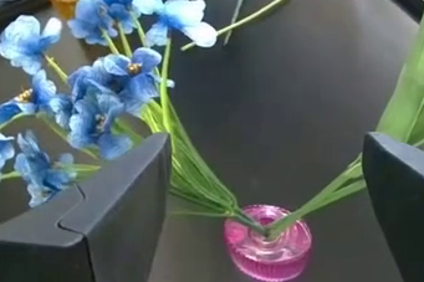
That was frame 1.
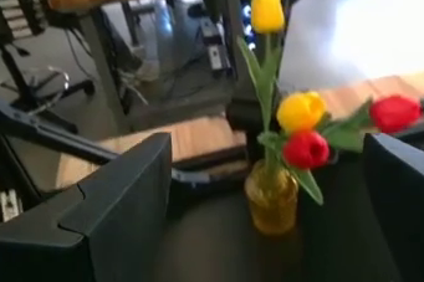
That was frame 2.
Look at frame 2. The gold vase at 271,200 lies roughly eighteen inches from the fingertips.
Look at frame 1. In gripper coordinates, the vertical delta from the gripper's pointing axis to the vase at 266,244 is seven inches down.
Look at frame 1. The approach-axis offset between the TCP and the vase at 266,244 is six inches.
